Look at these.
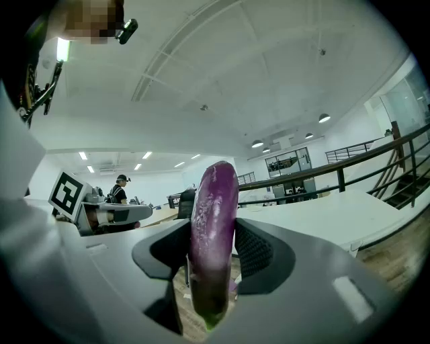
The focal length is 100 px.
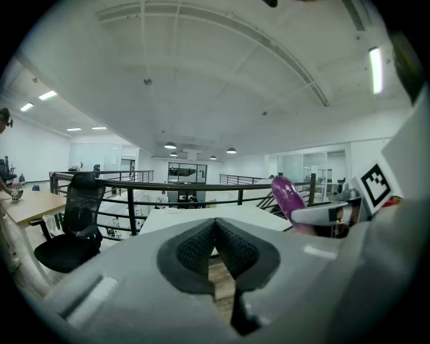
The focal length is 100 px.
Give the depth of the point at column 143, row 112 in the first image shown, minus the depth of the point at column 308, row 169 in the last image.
-2.13 meters
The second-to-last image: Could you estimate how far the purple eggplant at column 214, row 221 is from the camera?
0.08 meters
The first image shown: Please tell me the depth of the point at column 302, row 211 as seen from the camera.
0.62 meters
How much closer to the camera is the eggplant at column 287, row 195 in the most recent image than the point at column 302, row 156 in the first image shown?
5.99 meters
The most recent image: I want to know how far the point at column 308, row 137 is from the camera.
3.20 meters
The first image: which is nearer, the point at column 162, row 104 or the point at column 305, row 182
The point at column 162, row 104
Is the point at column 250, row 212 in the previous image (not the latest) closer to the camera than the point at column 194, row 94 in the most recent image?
Yes
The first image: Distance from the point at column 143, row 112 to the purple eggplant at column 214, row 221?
3.40 meters
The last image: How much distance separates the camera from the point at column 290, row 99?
2.49 meters
